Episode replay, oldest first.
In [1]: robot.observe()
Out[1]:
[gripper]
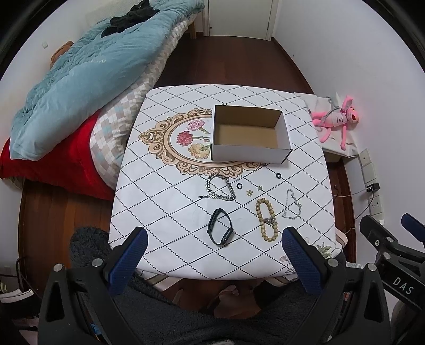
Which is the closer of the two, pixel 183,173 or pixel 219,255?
pixel 219,255
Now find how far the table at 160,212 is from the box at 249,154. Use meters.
0.232 metres
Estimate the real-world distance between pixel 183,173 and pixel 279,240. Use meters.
0.261 metres
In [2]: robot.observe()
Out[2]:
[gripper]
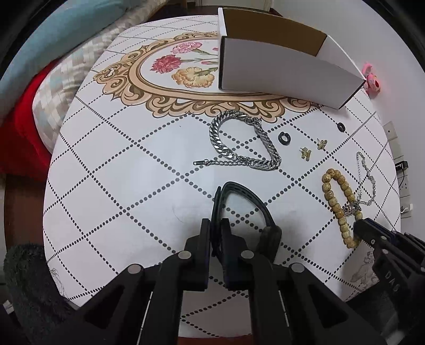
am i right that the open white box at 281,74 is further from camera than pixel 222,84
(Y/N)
N
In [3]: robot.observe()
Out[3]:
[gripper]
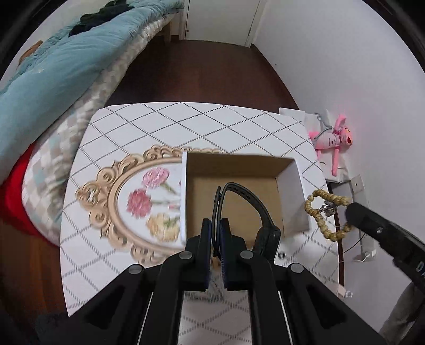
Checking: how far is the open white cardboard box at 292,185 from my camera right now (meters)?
0.242 metres
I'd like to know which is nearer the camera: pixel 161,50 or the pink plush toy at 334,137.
the pink plush toy at 334,137
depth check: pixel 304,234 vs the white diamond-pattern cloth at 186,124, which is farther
the white diamond-pattern cloth at 186,124
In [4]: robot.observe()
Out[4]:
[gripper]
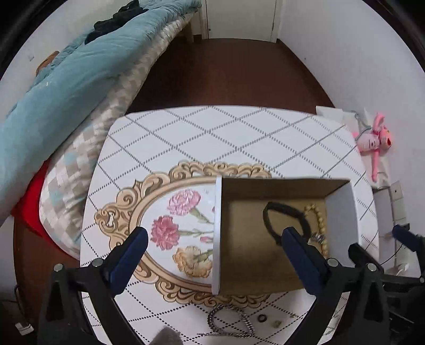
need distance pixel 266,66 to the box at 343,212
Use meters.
1.408 metres
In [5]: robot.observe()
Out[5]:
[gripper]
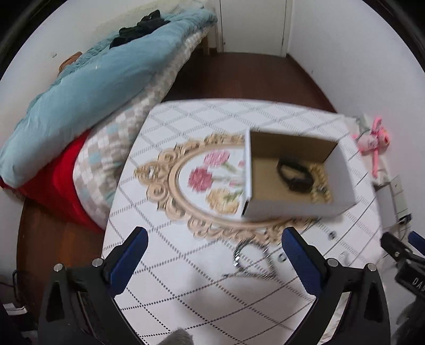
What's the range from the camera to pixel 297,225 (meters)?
0.227 metres
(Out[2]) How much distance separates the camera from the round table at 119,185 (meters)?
0.134 metres
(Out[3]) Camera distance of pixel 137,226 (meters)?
0.222 metres
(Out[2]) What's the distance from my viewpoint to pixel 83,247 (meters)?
0.117 metres
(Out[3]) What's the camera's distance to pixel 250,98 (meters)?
1.062 metres
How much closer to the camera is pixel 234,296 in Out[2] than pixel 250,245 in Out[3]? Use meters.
0.125 metres
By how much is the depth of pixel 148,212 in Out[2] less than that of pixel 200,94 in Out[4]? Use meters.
0.808 metres
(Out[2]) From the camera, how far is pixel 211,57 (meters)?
0.179 metres
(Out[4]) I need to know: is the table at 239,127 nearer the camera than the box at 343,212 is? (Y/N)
N
